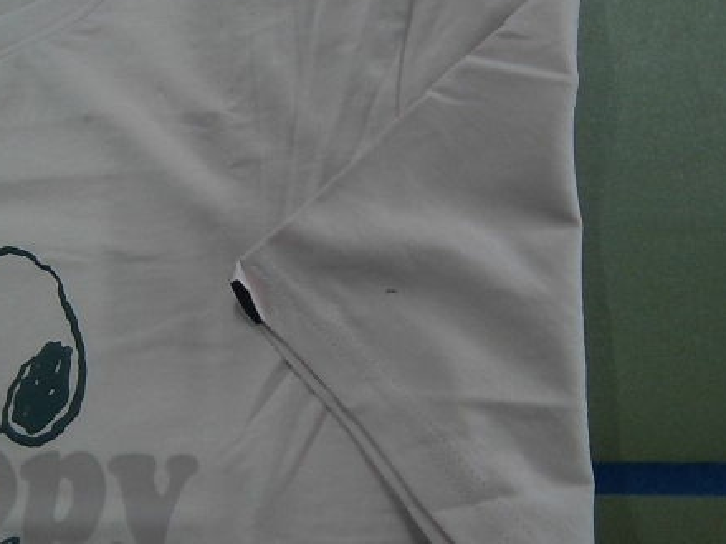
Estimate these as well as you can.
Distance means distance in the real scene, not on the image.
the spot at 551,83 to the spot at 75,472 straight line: 22 cm
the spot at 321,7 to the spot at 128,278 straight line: 13 cm
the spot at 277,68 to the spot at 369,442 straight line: 14 cm
